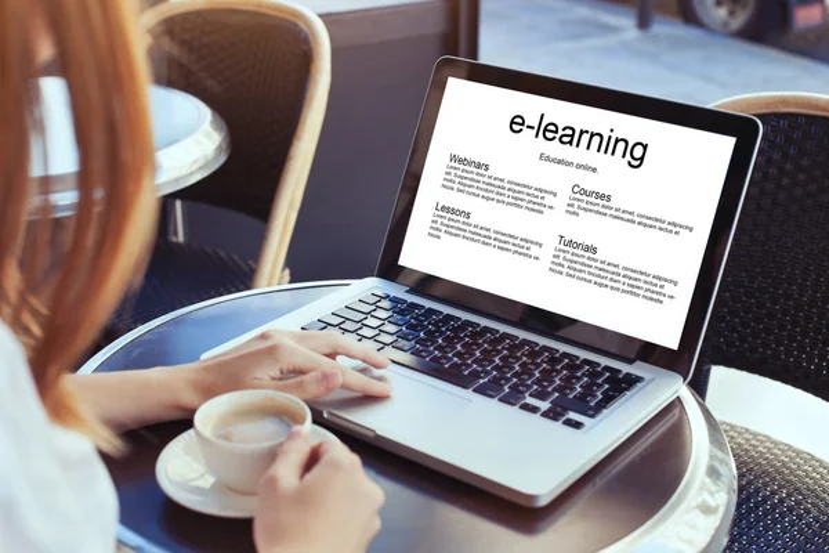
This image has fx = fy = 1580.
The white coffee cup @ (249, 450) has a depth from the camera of 1.073 meters.
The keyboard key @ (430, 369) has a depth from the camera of 1.266 meters.
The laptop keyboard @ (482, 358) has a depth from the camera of 1.285 meters.
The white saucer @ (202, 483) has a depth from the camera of 1.126 meters.
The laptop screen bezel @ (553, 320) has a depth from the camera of 1.328 meters.
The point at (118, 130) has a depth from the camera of 0.958 meters.
